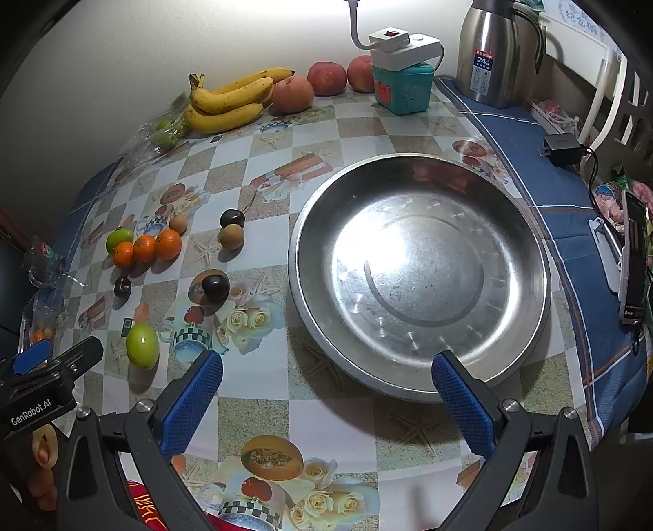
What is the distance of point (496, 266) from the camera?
0.201 meters

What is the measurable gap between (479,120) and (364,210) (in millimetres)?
303

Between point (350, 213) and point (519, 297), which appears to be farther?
point (350, 213)

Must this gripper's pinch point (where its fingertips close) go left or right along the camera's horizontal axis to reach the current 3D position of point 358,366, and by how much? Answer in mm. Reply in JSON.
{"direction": "right", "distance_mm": 21}

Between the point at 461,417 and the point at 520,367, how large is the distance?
15.0 centimetres

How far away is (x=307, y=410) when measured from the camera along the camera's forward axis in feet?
0.586

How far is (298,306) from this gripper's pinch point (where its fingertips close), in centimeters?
6.0

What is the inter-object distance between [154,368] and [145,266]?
5.59 inches

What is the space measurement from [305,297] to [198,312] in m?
0.124

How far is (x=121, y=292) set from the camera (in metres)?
0.243

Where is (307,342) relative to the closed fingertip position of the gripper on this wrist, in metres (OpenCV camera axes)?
(-0.016, 0.015, 0.074)

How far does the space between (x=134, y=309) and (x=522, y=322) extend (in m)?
0.419

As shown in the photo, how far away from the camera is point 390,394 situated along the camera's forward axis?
147 millimetres

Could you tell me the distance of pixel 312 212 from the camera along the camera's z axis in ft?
0.721

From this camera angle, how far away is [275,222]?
261 millimetres

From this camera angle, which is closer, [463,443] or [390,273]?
[463,443]

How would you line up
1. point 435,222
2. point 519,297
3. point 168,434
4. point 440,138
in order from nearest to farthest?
point 168,434, point 519,297, point 435,222, point 440,138

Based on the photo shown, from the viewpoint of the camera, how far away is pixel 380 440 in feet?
0.521

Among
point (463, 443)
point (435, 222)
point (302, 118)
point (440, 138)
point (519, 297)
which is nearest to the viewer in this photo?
point (463, 443)

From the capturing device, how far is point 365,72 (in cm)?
32.5

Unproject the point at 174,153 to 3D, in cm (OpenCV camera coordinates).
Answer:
(-29.9, -25.2, 38.1)

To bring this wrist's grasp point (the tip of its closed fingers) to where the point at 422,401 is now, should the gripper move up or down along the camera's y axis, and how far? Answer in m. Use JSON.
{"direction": "down", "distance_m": 0.042}

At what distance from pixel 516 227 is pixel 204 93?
1.752ft

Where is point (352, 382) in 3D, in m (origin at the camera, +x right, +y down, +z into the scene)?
(0.021, 0.079, 0.184)

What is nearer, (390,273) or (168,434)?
(168,434)

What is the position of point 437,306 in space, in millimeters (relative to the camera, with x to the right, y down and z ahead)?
(96, 21, 198)

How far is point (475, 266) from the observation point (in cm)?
20.6
